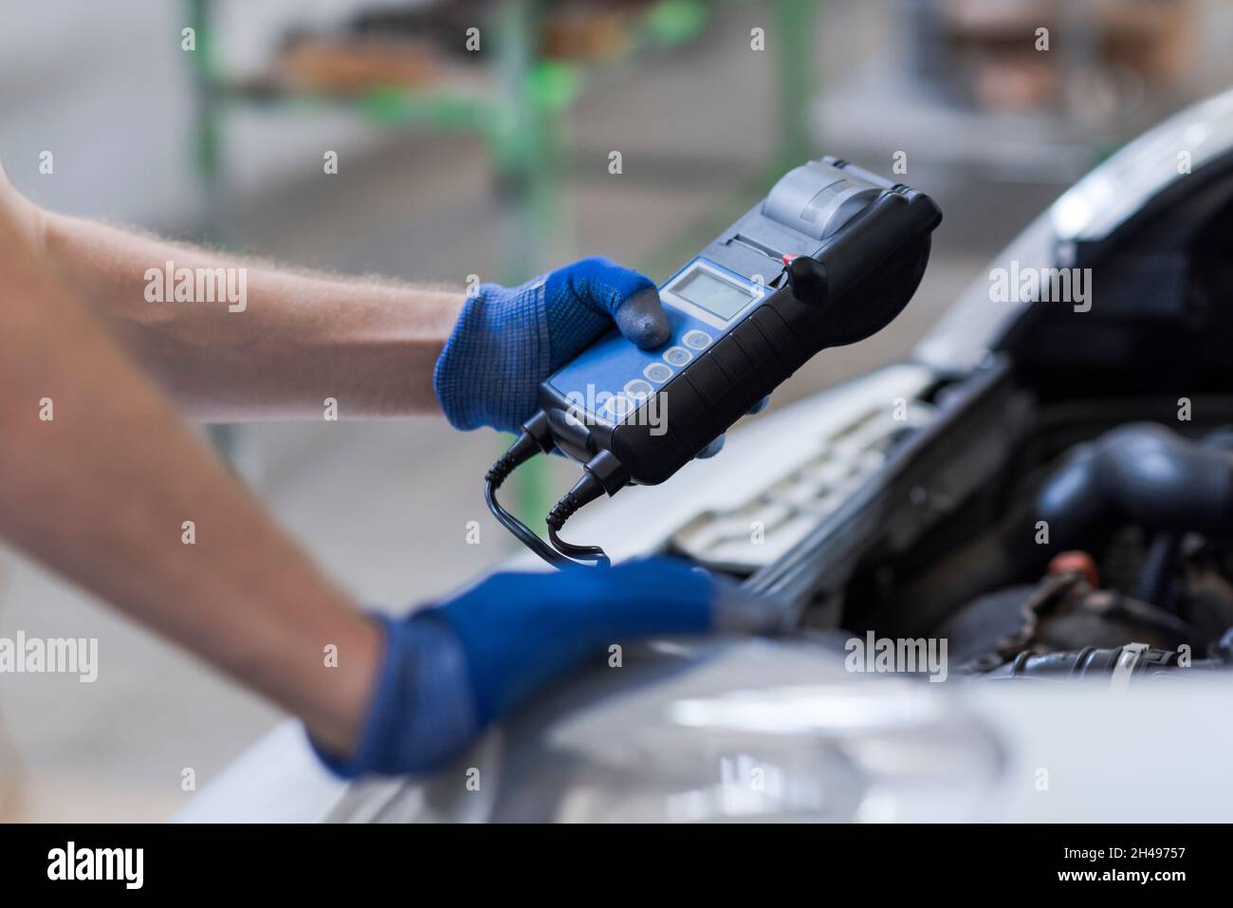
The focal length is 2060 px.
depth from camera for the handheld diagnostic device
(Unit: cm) 96.2 centimeters
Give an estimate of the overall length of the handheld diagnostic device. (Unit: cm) 24.9 centimeters
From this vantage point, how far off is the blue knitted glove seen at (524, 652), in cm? 75.5 centimeters
